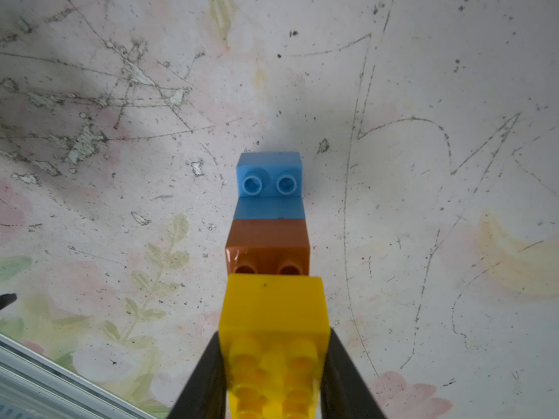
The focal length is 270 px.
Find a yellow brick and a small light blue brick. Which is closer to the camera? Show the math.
Yellow brick: pixel (274, 320), depth ≈ 7.8 cm
Small light blue brick: pixel (268, 173), depth ≈ 12.5 cm
Compare the depths: 7.8 < 12.5
Closer to the camera: yellow brick
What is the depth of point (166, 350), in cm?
26.7
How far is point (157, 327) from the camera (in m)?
0.254
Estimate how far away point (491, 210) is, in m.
0.196
